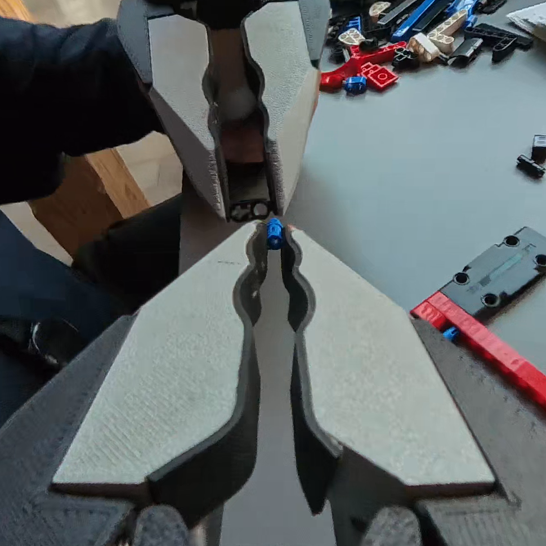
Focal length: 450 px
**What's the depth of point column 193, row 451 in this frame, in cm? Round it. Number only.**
7

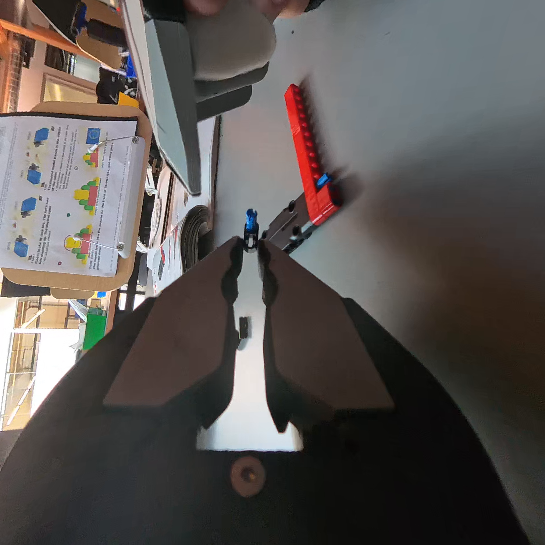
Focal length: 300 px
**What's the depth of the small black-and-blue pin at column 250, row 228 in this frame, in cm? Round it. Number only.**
14

